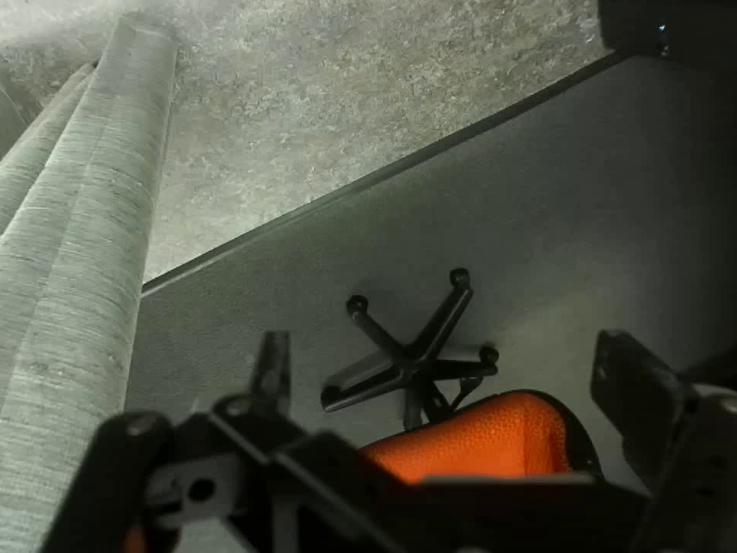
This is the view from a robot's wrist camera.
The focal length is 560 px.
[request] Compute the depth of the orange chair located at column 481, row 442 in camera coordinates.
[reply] 4.1 ft
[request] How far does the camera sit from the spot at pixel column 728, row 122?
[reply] 5.9 ft
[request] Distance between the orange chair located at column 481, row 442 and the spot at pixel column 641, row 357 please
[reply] 3.8 ft
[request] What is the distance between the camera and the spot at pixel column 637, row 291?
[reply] 6.6 ft
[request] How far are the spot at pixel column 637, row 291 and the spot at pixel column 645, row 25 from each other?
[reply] 3.0 ft
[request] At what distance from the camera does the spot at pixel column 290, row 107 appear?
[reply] 4.6 ft
